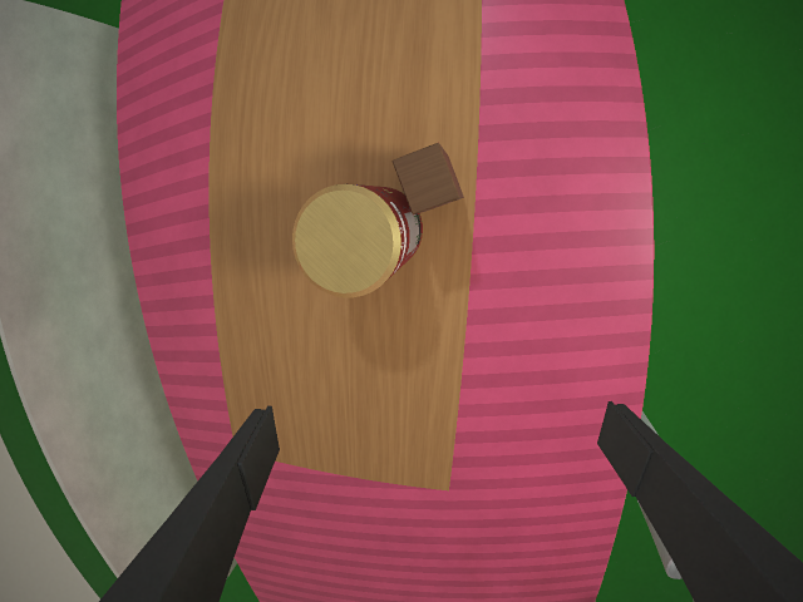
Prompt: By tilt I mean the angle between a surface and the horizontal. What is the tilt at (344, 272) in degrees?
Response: 0°

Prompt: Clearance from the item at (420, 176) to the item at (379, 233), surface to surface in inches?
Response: 0.3 inches

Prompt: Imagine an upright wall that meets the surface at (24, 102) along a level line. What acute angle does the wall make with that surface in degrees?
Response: 0°

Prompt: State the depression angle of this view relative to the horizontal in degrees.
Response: 72°

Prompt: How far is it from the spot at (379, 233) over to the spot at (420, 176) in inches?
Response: 1.9 inches

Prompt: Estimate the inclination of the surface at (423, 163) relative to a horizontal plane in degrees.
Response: 0°

